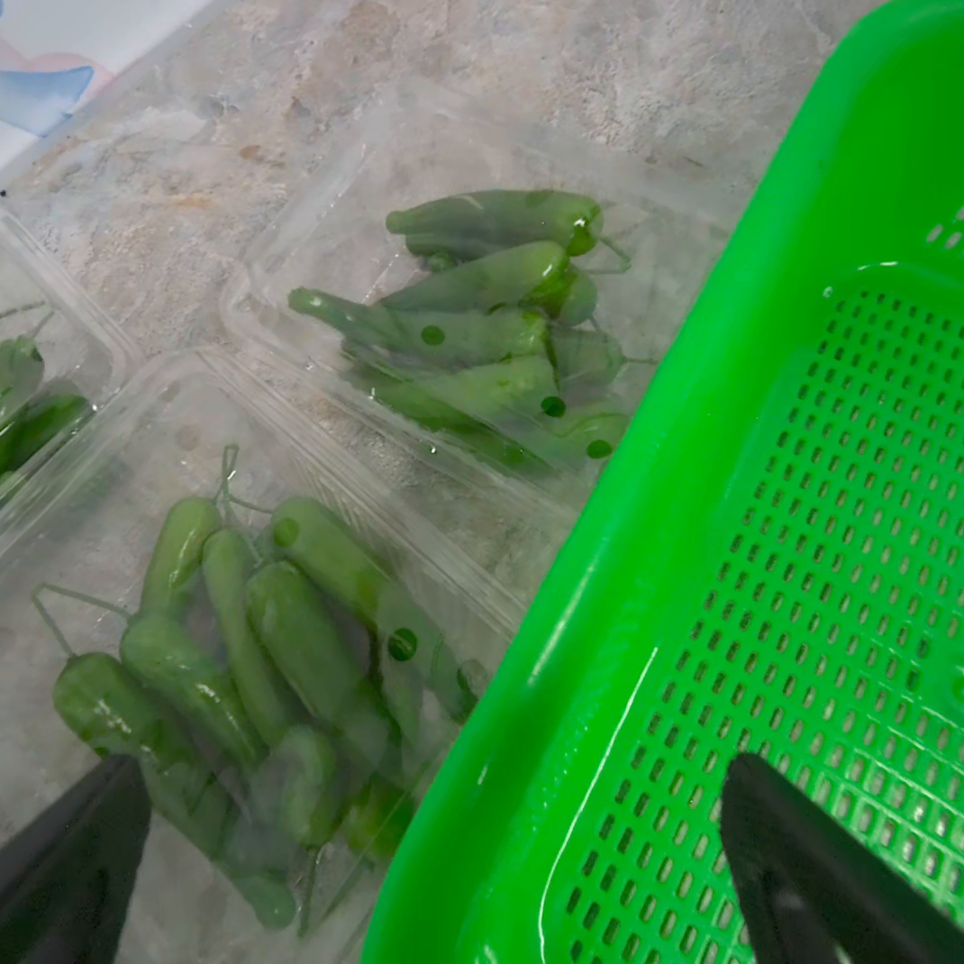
Query: From the wrist camera view, how far is the green basket at (593, 631) from the fingertips? In cm, please. Format: JSON
Result: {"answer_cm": 5.9}
